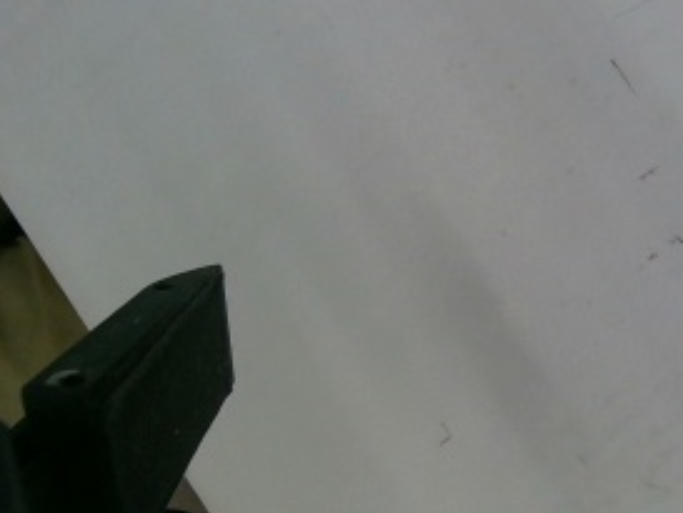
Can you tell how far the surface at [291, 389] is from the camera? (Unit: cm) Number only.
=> 22.4
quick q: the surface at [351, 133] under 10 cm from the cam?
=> no
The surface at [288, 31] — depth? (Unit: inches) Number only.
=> 8.9
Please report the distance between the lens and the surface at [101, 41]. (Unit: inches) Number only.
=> 9.6
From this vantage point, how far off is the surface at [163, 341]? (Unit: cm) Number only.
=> 7.6
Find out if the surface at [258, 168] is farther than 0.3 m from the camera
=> no
